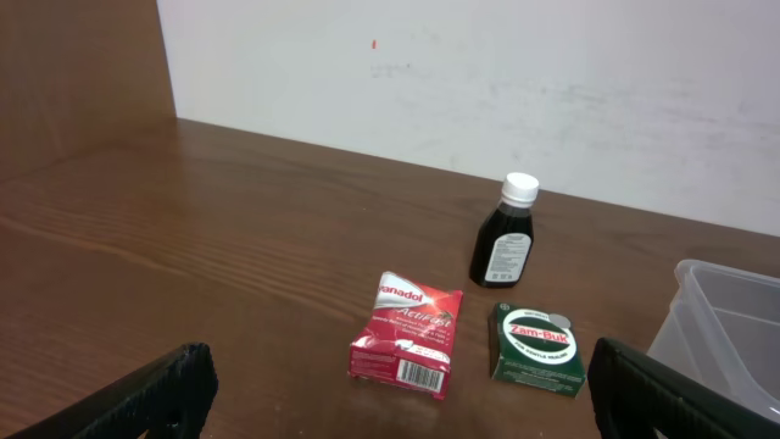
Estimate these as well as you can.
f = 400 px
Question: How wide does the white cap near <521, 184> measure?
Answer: 28 mm

